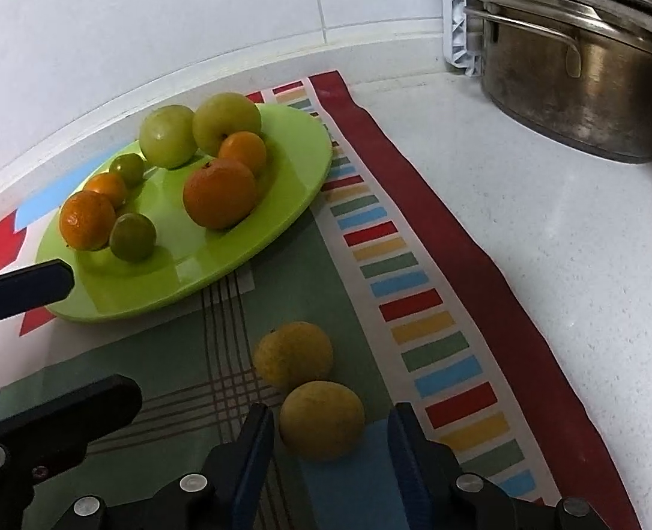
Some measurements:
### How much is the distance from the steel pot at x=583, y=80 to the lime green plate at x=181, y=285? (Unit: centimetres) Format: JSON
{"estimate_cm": 28.3}

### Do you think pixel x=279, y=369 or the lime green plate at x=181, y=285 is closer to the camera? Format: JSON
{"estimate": "pixel x=279, y=369"}

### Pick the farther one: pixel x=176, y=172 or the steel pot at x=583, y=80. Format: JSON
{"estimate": "pixel x=176, y=172"}

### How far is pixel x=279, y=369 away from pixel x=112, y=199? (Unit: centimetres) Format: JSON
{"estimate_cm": 19.3}

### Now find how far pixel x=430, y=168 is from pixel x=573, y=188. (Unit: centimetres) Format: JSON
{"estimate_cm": 9.8}

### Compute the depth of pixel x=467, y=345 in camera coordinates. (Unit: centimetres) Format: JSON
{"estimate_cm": 13.8}

